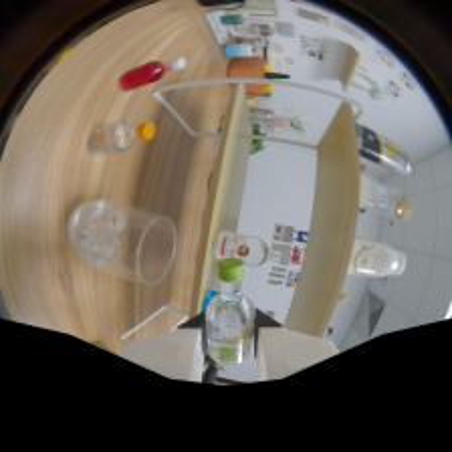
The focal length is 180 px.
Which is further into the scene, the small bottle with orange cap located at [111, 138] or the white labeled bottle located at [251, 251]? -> white labeled bottle
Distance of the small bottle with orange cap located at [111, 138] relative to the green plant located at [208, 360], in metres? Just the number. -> 0.316
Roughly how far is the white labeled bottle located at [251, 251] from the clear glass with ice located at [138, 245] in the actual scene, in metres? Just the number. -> 0.131
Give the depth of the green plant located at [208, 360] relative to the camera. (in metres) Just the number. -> 0.207
